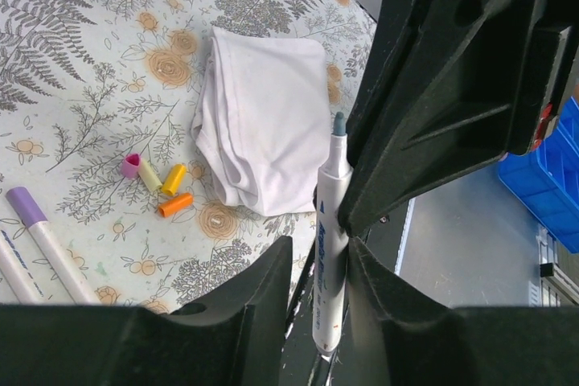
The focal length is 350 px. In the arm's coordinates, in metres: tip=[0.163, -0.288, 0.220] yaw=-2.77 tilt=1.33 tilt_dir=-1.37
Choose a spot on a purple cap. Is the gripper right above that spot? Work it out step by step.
Purple cap: at (22, 203)
Spot straight below the gripper: (318, 241)
Offset right in the picture ≈ -0.128 m
Offset up in the picture ≈ 0.053 m
Picture right, in the arm's axes = (cos(yaw), sin(yaw)) = (cos(-2.77), sin(-2.77)) = (-0.932, -0.363)
Picture up, in the arm's axes = (-sin(yaw), cos(yaw)) = (0.363, -0.932)
Move = offset right * picture right + offset up * picture up = -0.128 * (-0.932, -0.363) + 0.053 * (0.363, -0.932) = (0.139, -0.003) m
Target = tip + move = (0.163, -0.288) + (0.139, -0.003) = (0.302, -0.291) m
Length of the move = sqrt(0.139^2 + (-0.003)^2) = 0.139 m
Lined up (within 0.02 m)? 0.139 >= 0.02, so no
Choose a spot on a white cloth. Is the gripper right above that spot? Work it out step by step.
White cloth: at (261, 116)
Spot straight below the gripper: (318, 241)
Offset right in the picture ≈ 0.045 m (measured parallel to the ground, though from here the point appears left of the landing spot)
Offset up in the picture ≈ 0.194 m
Picture right, in the arm's axes = (cos(yaw), sin(yaw)) = (cos(-2.77), sin(-2.77)) = (-0.932, -0.363)
Picture up, in the arm's axes = (-sin(yaw), cos(yaw)) = (0.363, -0.932)
Move = offset right * picture right + offset up * picture up = 0.045 * (-0.932, -0.363) + 0.194 * (0.363, -0.932) = (0.028, -0.197) m
Target = tip + move = (0.163, -0.288) + (0.028, -0.197) = (0.191, -0.485) m
Length of the move = sqrt(0.028^2 + (-0.197)^2) = 0.199 m
Lined up (within 0.02 m)? 0.199 >= 0.02, so no
